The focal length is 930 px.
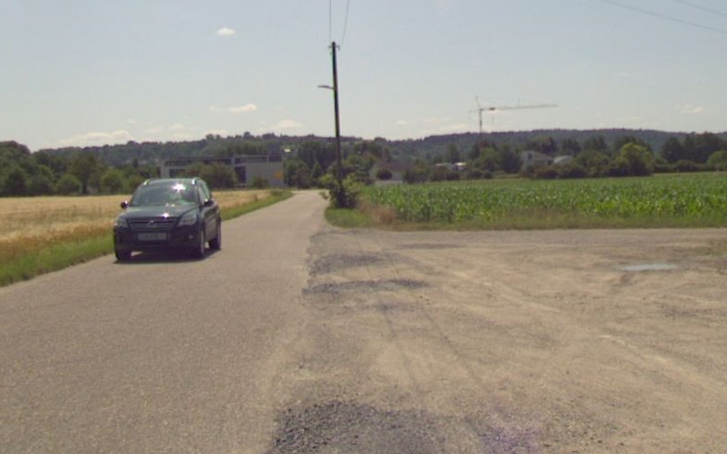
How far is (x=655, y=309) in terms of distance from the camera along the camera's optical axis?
1062 centimetres

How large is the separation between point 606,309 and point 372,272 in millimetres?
5648

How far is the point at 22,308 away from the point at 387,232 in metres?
16.8

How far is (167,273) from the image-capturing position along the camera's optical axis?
16.3 meters

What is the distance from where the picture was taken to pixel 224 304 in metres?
11.9

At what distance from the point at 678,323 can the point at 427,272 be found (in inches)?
246

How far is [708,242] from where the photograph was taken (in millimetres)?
20174

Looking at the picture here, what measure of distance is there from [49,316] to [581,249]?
1159 centimetres

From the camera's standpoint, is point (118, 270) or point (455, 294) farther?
point (118, 270)

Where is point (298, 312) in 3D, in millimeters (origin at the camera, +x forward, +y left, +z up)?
(11329, 774, -988)

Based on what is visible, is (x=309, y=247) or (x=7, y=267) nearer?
(x=7, y=267)

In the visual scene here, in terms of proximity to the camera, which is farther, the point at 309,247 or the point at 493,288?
the point at 309,247

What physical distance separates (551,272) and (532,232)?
968 cm

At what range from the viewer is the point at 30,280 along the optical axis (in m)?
15.5

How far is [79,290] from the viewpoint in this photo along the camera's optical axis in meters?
13.9

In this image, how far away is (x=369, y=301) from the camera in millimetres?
12355

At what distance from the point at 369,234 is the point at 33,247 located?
9.68 metres

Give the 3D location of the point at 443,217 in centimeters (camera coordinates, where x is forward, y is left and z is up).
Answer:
(3313, -284, 36)

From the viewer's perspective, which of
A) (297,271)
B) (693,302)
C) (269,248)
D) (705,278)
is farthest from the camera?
(269,248)

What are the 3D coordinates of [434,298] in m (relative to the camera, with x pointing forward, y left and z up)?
(12.27, -0.95, -0.90)

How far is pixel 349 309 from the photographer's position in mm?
11521

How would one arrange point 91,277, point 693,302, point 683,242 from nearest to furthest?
point 693,302 < point 91,277 < point 683,242

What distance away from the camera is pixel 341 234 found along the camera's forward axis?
26.8 m
